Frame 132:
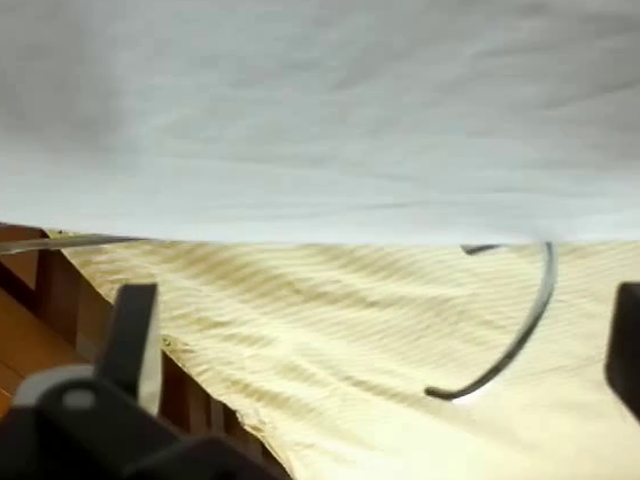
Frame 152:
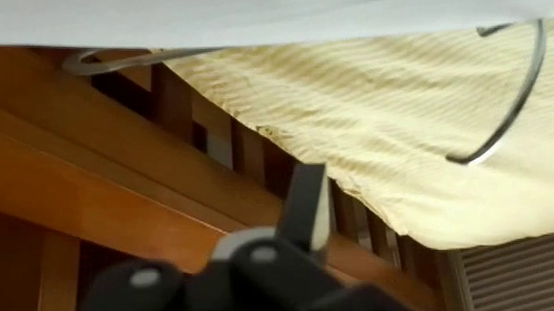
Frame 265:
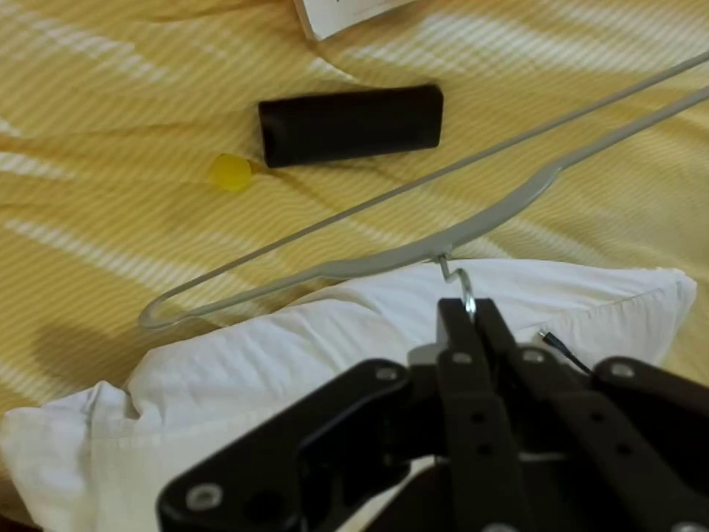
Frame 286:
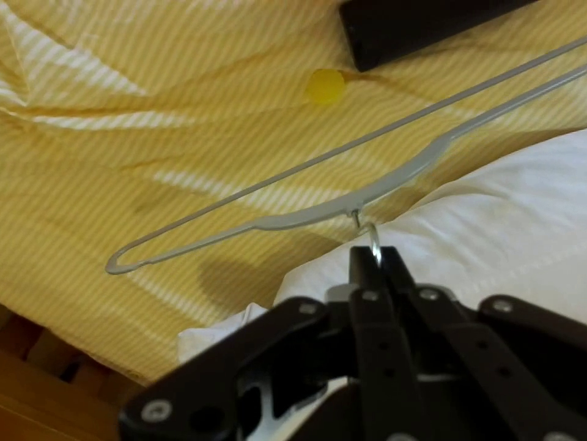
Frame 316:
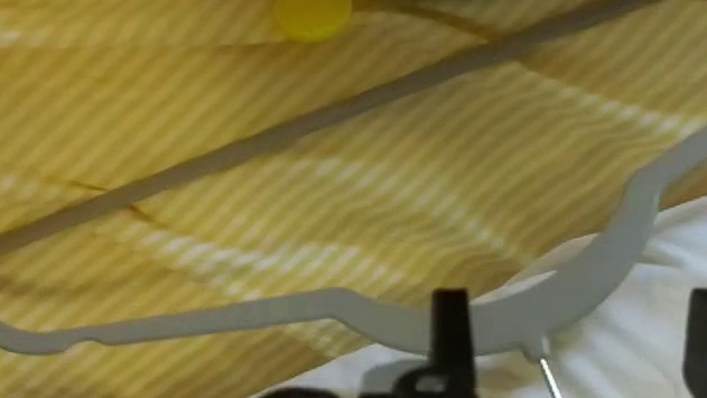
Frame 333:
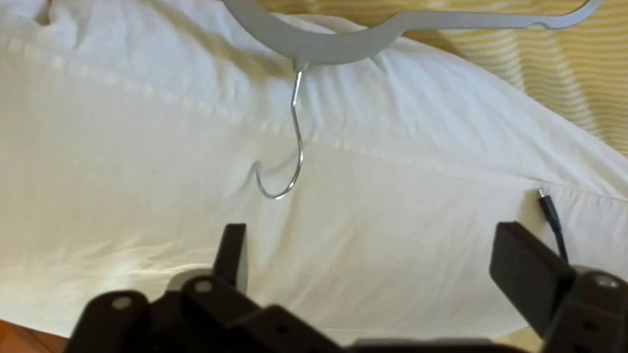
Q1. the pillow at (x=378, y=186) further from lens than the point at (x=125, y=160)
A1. Yes

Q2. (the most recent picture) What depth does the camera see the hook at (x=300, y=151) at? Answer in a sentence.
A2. It's about 11.4 in away.

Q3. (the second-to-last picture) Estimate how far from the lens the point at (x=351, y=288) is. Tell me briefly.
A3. Looks like 14.9 in.

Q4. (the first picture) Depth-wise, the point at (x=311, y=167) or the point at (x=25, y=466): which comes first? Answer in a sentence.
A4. The point at (x=25, y=466) is the nearer one.

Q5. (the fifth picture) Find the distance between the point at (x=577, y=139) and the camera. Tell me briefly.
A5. Around 14.2 in.

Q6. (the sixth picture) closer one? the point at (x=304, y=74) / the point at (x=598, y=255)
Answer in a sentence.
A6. The point at (x=304, y=74) sits closer.

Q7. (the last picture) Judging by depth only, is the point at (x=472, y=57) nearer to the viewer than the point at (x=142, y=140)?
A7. No

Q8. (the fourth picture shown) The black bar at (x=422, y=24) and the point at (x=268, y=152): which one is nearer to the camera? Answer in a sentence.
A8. I'd say the black bar at (x=422, y=24).

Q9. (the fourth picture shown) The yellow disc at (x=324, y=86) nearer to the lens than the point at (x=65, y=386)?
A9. Yes

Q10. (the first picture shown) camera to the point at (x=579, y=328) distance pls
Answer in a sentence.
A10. I'd say 22.4 in.

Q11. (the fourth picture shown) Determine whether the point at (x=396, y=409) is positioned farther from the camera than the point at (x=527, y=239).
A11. No

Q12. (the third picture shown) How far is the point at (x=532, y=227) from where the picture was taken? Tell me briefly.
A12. About 22.9 in.

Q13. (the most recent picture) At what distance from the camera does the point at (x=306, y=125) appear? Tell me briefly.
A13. Depth: 11.7 in.

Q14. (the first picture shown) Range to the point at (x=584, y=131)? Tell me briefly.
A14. 5.4 in or so.

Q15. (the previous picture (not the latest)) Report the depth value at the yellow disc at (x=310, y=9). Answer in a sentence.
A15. It's about 13.5 in away.

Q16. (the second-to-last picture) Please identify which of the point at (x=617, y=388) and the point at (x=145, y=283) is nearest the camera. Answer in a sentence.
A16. The point at (x=617, y=388) is nearer the lens.

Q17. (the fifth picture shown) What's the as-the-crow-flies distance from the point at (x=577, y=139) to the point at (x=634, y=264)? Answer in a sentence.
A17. It comes to 3.1 in.

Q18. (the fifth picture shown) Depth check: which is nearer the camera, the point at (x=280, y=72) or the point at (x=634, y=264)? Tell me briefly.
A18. Should be the point at (x=634, y=264).

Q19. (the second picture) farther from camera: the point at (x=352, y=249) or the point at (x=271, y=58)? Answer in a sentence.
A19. That would be the point at (x=352, y=249).

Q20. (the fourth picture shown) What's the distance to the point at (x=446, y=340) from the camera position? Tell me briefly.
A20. 4.0 in.

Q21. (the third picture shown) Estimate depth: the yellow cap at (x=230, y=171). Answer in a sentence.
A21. The camera is 18.3 in from the yellow cap at (x=230, y=171).

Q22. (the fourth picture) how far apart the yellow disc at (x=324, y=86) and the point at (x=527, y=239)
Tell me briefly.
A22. Just about 8.0 in.

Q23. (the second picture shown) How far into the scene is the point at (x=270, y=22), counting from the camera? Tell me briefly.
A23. Roughly 5.4 in.

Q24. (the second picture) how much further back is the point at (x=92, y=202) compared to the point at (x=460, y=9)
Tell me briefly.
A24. 9.4 in, approximately.

